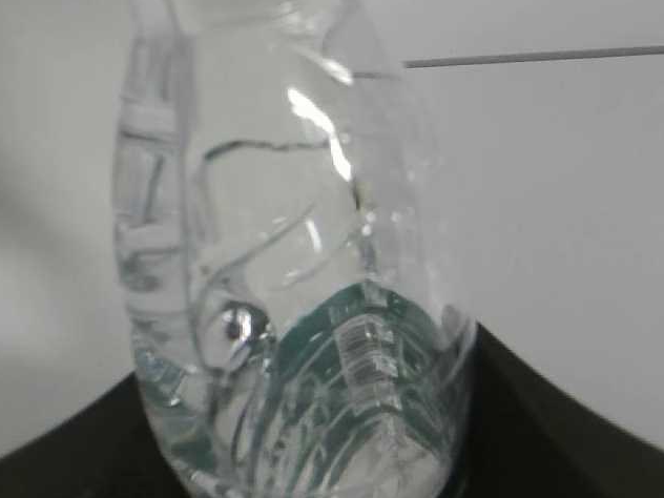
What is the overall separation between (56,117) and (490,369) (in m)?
0.223

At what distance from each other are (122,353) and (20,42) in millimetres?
156

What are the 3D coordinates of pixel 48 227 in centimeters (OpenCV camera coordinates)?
(-12.7, -1.0, 23.3)

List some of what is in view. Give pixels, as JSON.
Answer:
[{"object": "clear bottle", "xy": [301, 292]}]

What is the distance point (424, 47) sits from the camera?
400 millimetres

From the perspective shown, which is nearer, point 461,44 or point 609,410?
point 609,410

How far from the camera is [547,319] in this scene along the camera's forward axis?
1.002 feet

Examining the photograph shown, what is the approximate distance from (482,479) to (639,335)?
9.59 inches

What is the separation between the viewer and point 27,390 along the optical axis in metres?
0.228

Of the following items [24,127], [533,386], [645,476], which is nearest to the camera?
[645,476]

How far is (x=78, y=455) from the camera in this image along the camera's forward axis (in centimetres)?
7.0

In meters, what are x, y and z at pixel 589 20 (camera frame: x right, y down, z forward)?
(0.186, -0.165, 0.369)

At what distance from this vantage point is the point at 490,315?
1.042 ft

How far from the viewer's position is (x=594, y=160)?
33.3cm

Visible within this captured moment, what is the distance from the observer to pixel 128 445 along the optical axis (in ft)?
0.240

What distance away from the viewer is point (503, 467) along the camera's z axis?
0.083m

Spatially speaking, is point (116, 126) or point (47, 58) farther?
point (116, 126)

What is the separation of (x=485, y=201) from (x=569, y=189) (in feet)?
0.169
